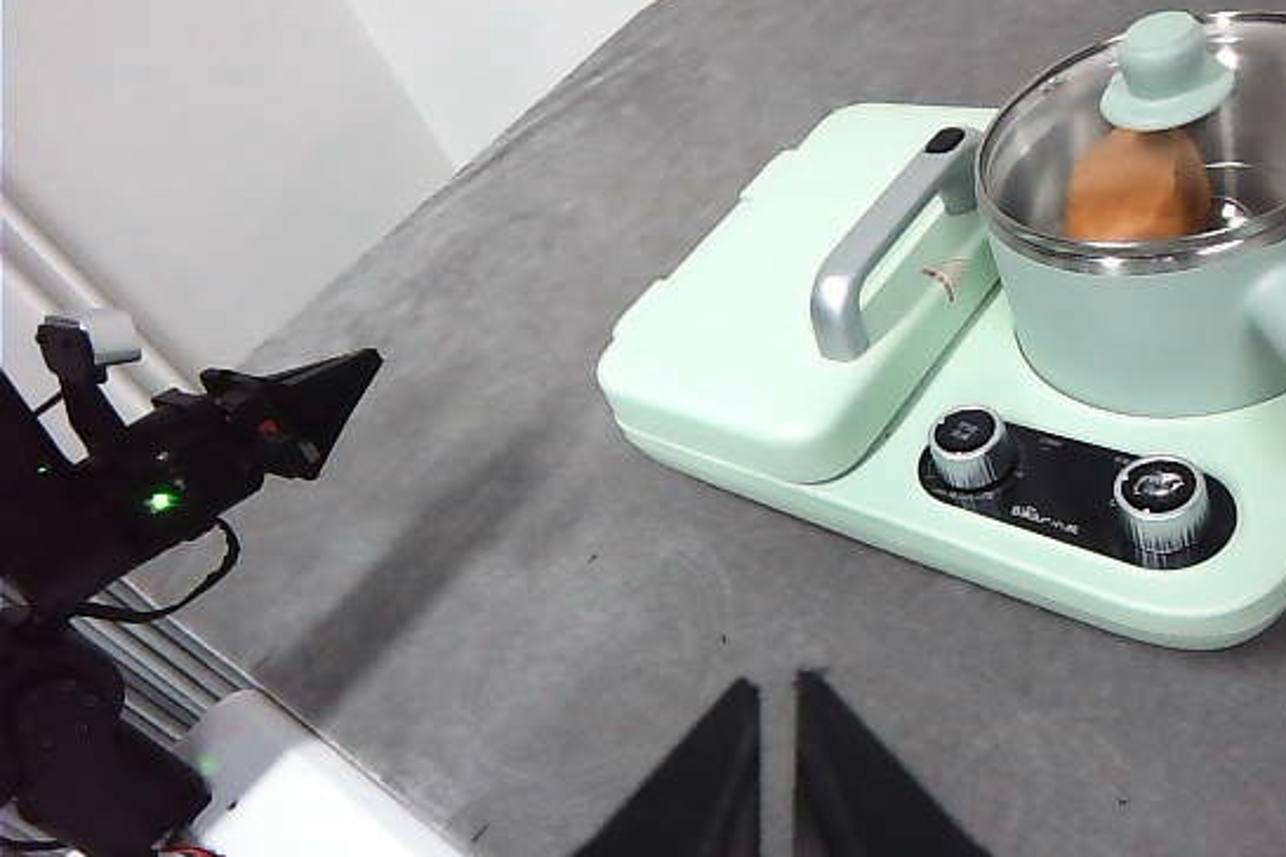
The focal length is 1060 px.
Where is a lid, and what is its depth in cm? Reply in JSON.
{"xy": [1284, 95], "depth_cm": 43.8}
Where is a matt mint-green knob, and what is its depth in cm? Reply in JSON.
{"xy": [1169, 83], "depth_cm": 39.6}
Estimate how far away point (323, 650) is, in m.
0.613
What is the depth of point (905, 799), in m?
0.092
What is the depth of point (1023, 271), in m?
0.435
